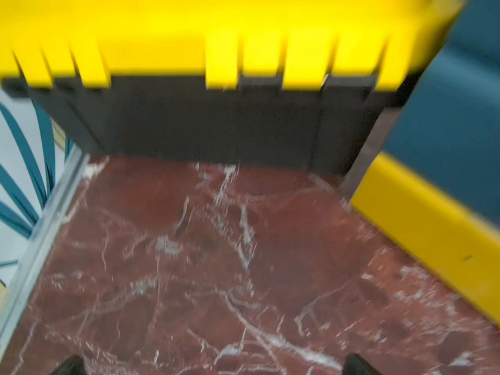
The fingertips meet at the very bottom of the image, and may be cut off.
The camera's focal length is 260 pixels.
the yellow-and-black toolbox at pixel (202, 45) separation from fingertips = 17 cm
